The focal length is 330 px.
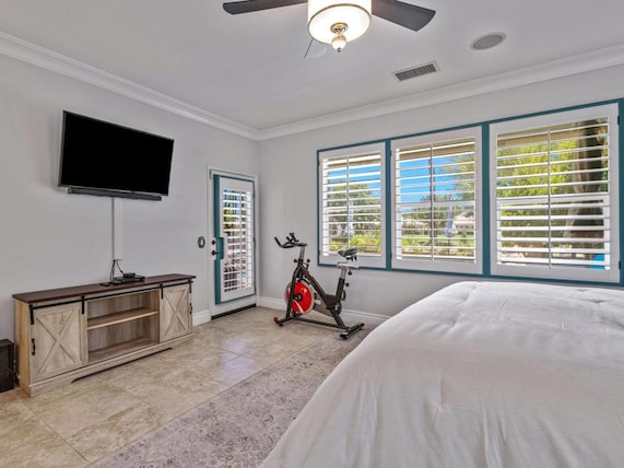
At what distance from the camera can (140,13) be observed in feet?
7.96

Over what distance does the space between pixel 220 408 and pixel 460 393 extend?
75.3 inches

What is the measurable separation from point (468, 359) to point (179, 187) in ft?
13.0

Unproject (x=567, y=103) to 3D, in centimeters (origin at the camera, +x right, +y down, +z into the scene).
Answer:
(250, -128, 337)

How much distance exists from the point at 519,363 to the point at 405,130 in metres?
3.62

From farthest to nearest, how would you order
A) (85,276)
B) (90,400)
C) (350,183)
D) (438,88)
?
(350,183) > (438,88) > (85,276) > (90,400)

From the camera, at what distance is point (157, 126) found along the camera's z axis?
13.0 feet

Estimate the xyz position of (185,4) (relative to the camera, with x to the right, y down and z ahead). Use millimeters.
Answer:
(-913, -1644, 2346)

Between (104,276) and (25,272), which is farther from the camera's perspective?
(104,276)

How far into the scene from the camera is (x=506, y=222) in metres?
3.61

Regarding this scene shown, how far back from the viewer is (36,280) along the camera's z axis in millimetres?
2889

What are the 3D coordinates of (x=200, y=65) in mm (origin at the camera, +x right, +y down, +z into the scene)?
(-1092, -1648, 3195)

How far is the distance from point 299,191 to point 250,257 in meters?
1.32

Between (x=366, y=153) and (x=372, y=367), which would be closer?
(x=372, y=367)

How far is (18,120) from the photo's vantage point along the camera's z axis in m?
2.79

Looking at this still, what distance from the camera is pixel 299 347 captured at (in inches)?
143

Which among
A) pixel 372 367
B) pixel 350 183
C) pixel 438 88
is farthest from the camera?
pixel 350 183

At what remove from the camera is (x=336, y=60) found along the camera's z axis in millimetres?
3171

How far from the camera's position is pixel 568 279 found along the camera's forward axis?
3.33 m

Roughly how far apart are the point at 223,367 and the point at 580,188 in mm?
3802

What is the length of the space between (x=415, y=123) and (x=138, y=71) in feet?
10.4

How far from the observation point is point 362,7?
1.61 m
